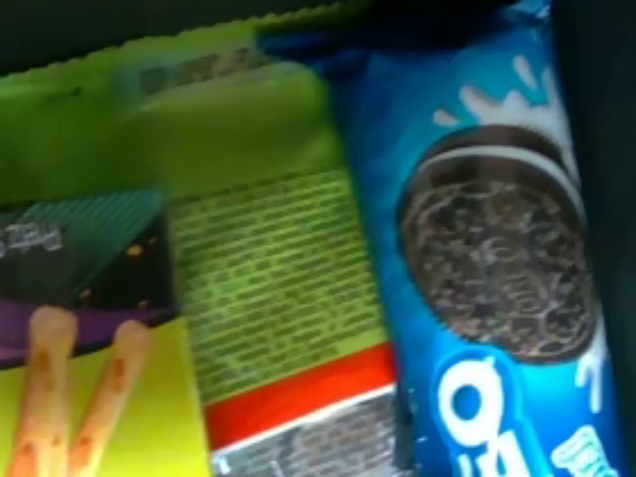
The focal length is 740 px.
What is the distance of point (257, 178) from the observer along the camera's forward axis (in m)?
0.134

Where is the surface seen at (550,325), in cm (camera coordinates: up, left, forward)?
(-1.6, -4.2, 12.7)

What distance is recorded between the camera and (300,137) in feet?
0.438

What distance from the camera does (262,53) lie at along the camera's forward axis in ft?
0.418

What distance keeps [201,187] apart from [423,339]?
4.7cm

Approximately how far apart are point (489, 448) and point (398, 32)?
7.4 cm

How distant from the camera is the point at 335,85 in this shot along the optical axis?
13.0 cm

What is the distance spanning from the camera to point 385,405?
141 millimetres

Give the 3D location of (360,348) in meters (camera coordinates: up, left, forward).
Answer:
(-0.021, -0.008, 0.140)

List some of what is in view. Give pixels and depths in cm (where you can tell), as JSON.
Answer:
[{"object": "foil packet", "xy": [303, 471]}, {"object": "Oreo pack", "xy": [507, 344], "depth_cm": 12.6}]

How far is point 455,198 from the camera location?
12.3 centimetres

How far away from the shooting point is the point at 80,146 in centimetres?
12.5

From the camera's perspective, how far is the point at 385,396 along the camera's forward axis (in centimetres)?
14.1

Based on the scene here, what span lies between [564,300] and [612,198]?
0.021 metres

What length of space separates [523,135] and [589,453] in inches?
2.42
